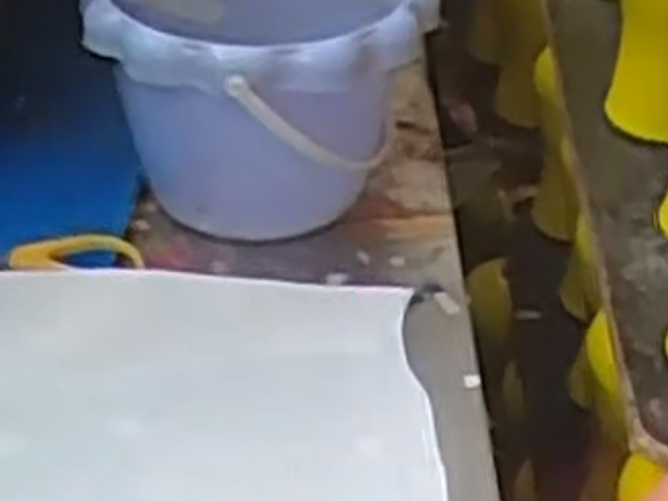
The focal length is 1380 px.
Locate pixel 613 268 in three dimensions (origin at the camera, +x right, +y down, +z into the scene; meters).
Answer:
(0.154, 0.010, 0.770)

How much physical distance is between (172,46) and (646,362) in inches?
11.73

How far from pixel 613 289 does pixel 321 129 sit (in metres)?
0.233

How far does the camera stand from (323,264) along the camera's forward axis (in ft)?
2.091

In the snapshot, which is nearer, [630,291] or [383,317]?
[383,317]

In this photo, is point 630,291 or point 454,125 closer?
point 630,291

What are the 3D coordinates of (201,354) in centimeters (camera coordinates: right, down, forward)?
(-5.5, 4.3, 56.8)

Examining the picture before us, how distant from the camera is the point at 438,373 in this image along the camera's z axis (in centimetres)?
57.5

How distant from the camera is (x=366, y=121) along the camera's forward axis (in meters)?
0.604

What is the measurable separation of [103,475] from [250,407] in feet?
0.213

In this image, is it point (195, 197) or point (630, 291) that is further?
point (630, 291)

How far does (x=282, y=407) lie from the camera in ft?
1.800

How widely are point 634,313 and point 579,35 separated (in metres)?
0.364

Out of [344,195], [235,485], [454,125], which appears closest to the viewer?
[235,485]

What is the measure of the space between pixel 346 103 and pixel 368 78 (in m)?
0.014

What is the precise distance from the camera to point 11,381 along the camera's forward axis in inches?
21.43

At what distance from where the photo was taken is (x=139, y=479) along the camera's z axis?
51.6cm

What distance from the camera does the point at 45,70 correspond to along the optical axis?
0.694 meters

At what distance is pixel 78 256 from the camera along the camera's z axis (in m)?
0.606

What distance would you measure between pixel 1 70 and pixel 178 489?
26.8 cm

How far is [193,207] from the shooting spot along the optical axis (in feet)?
2.201

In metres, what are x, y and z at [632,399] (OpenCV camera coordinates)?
(0.145, 0.073, 0.679)

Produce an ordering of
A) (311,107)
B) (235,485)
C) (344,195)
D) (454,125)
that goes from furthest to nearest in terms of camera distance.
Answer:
(454,125) > (344,195) > (311,107) > (235,485)
